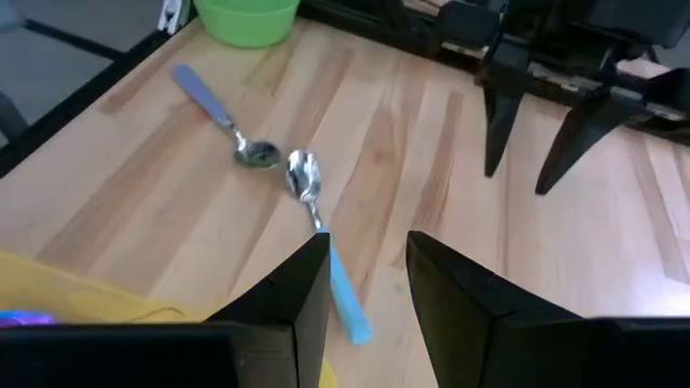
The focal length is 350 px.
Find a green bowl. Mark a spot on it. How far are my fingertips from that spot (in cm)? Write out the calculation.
Where the fingertips would meet: pixel (377, 252), depth ≈ 10.9 cm
Green bowl: pixel (248, 23), depth ≈ 35.3 cm
Forward = object depth - fingertip depth = 35.3 - 10.9 = 24.4 cm
Right of the fingertips ≈ -10.6 cm
Down from the fingertips ≈ -18.9 cm
Total distance = sqrt(forward^2 + right^2 + down^2) = sqrt(24.4^2 + (-10.6)^2 + (-18.9)^2) = 32.6 cm
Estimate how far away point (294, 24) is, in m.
0.42
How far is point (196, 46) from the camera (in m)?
0.37
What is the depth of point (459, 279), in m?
0.08
